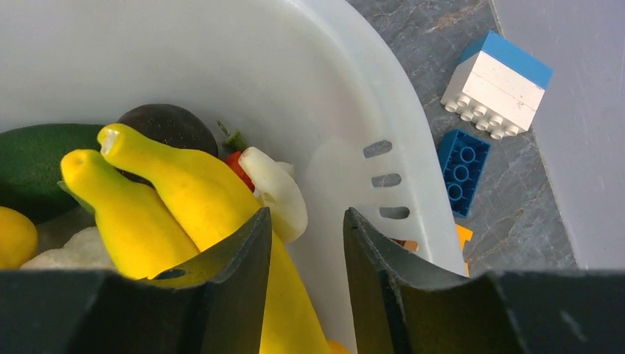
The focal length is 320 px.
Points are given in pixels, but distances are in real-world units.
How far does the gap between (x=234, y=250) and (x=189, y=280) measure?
26 mm

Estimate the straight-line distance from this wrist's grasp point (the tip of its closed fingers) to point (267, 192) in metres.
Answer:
0.022

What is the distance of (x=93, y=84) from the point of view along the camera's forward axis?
178 mm

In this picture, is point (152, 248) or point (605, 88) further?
point (605, 88)

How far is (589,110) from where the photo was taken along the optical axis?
289 mm

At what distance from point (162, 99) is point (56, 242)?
112mm

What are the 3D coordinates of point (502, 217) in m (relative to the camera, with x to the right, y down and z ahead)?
(0.167, 0.034, 0.276)

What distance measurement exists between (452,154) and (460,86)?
2.12 inches

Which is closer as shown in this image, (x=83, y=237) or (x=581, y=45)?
(x=83, y=237)

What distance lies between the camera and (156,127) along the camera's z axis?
0.588ft

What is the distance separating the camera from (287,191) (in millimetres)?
158

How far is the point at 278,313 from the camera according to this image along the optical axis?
133 mm

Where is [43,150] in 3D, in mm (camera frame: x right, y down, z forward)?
(-153, -16, 180)

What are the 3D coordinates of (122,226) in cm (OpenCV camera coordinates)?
(-7.2, 1.9, 12.1)

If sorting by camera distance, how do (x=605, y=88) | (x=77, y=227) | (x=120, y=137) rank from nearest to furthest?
(x=120, y=137) < (x=77, y=227) < (x=605, y=88)

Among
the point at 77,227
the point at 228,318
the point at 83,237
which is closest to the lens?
the point at 228,318

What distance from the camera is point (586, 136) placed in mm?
289

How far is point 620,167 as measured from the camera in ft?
0.958

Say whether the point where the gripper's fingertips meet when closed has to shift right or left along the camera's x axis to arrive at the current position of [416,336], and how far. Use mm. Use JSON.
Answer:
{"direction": "right", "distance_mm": 20}

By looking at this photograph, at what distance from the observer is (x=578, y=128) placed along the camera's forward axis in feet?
0.947

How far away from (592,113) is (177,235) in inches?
14.21

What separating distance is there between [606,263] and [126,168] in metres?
0.390

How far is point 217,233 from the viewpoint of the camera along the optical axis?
130 mm

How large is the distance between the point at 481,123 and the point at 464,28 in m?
0.090

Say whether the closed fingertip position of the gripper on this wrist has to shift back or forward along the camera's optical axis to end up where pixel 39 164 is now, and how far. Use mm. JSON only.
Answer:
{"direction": "forward", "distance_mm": 29}

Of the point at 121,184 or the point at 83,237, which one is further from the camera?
the point at 83,237

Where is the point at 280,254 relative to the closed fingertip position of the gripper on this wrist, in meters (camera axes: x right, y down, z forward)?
(-0.012, 0.017, -0.006)
